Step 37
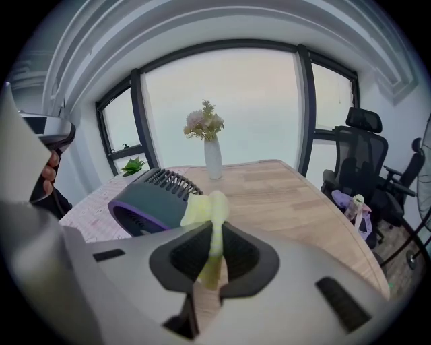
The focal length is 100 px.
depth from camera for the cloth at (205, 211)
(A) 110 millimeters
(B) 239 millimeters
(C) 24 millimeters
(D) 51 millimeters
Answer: (A) 110 millimeters
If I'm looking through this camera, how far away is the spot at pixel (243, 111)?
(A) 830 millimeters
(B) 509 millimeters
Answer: (A) 830 millimeters
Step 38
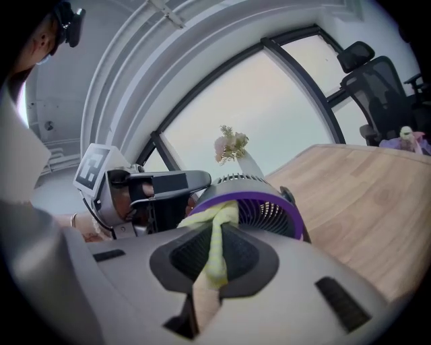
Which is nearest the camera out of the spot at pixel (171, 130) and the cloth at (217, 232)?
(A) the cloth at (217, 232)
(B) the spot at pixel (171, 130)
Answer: (A) the cloth at (217, 232)
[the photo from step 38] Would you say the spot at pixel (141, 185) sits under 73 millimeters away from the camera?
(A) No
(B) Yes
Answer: (A) No
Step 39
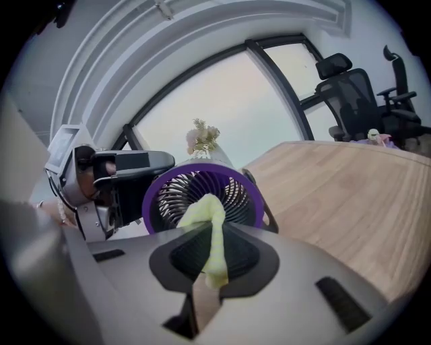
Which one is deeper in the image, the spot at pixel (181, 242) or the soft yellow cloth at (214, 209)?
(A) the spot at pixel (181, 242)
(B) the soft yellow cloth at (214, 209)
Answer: (B) the soft yellow cloth at (214, 209)
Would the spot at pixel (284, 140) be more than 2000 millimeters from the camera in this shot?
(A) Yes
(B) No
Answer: (B) No
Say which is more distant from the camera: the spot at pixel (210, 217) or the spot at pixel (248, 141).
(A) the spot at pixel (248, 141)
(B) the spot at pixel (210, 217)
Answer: (A) the spot at pixel (248, 141)
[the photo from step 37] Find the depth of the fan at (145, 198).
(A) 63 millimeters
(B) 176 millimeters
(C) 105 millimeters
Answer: (C) 105 millimeters
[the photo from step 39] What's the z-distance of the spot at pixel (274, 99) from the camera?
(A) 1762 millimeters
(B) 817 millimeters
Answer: (B) 817 millimeters
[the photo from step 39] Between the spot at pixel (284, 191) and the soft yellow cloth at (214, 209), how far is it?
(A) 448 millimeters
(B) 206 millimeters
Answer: (B) 206 millimeters
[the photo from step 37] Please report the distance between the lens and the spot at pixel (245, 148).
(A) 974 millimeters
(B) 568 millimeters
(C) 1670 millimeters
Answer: (A) 974 millimeters
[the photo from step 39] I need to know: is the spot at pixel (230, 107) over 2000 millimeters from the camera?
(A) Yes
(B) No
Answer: (B) No
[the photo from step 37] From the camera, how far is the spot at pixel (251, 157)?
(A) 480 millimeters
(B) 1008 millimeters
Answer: (B) 1008 millimeters
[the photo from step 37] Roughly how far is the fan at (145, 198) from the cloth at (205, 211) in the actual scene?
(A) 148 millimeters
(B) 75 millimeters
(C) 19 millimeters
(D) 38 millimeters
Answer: (B) 75 millimeters
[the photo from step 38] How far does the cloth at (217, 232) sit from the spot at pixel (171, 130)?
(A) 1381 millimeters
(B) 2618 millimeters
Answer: (A) 1381 millimeters
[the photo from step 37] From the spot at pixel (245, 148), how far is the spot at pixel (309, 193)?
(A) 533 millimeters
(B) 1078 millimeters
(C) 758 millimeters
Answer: (C) 758 millimeters
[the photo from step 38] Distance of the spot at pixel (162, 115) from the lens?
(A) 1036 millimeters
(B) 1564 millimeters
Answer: (A) 1036 millimeters
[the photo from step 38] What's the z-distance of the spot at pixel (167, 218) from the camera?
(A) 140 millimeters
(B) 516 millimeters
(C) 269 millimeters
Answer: (A) 140 millimeters
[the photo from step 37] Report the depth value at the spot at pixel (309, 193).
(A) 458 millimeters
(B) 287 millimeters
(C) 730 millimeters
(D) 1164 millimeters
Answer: (B) 287 millimeters
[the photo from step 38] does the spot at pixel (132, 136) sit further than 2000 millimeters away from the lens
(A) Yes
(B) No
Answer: (B) No
